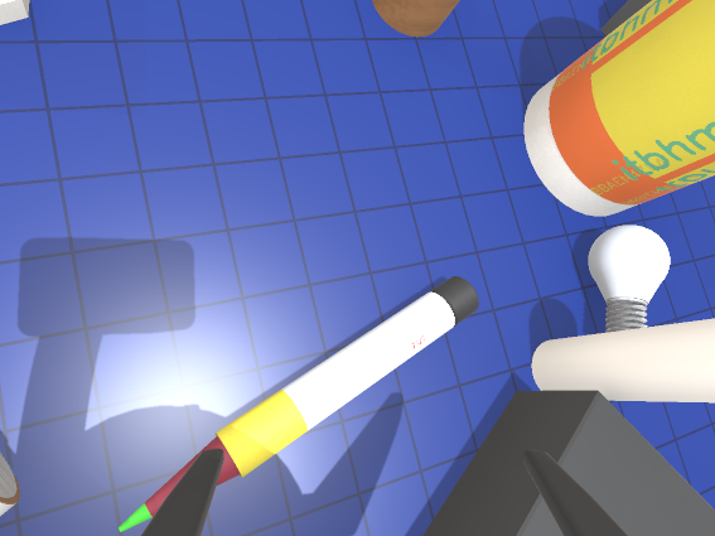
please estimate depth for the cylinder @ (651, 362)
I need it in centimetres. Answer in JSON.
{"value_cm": 14.7}
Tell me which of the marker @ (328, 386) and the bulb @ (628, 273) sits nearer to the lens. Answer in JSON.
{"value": "marker"}
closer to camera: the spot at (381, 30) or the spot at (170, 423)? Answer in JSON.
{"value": "spot at (170, 423)"}
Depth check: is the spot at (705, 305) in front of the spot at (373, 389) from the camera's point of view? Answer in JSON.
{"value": false}
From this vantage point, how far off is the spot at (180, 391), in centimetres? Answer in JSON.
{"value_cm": 14.7}
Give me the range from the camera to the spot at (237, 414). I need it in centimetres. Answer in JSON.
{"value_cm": 15.2}
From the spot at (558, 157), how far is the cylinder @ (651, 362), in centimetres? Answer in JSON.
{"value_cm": 8.9}
